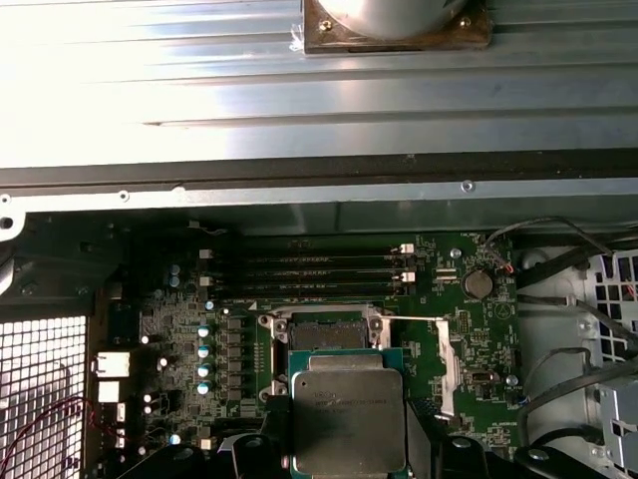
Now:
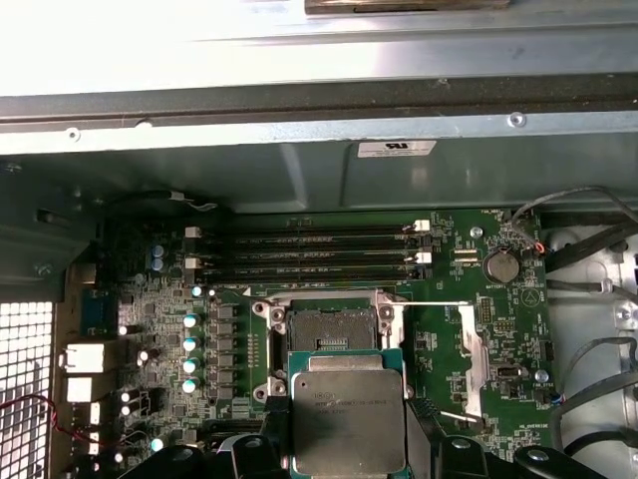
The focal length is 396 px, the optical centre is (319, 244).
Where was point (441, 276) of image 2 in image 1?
[424, 292]
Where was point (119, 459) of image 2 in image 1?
[142, 452]
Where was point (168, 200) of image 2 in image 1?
[186, 228]
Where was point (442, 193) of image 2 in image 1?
[423, 221]
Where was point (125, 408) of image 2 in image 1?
[147, 408]
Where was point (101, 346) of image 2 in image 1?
[127, 354]
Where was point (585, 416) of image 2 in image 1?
[549, 415]
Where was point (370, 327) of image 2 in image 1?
[361, 337]
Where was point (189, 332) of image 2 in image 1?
[203, 341]
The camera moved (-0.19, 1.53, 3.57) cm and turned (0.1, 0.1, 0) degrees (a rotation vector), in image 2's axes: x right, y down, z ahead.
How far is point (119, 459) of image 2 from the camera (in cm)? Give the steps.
Match in image 1: (142, 452)
Lens distortion: small
Without the rotation = (142, 452) rotated by (-0.1, -0.1, 0) degrees = (141, 453)
Disparity in x = 141 - 119 = 22 px
Pixels from centre = 141 - 319 = -178 px
Depth = (focal length * move right - pixels from centre * move ahead) / disparity = (396 * (-0.19) - (-178) * 3.57) / 22 = (-75.24 - (-635.46)) / 22 = 560.22 / 22 = 25.5 cm
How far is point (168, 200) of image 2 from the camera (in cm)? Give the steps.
Match in image 1: (186, 228)
Lens distortion: small
Without the rotation = (186, 228) rotated by (-0.1, -0.1, 0) degrees = (185, 229)
Disparity in y = 229 - 200 = 29 px
Pixels from centre = 229 - 244 = -15 px
Depth = (focal length * move down - pixels from centre * move ahead) / disparity = (396 * 1.53 - (-15) * 3.57) / 29 = (605.88 - (-53.55)) / 29 = 659.43 / 29 = 22.7 cm
